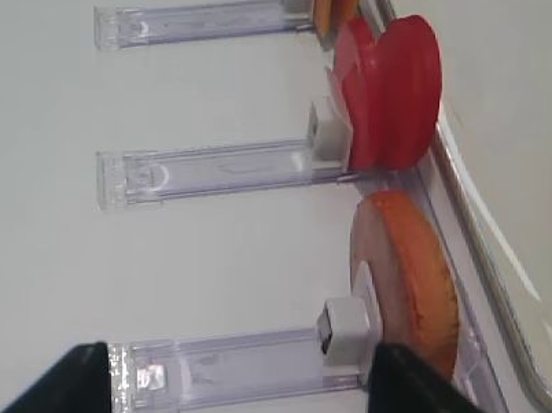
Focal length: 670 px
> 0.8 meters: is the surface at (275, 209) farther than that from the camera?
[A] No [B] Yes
[A]
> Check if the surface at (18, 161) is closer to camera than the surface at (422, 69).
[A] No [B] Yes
[A]
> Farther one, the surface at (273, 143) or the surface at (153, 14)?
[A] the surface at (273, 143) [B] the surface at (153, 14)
[B]
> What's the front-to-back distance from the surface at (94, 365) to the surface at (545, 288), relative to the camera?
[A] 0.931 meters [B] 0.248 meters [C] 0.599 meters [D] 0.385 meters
[B]
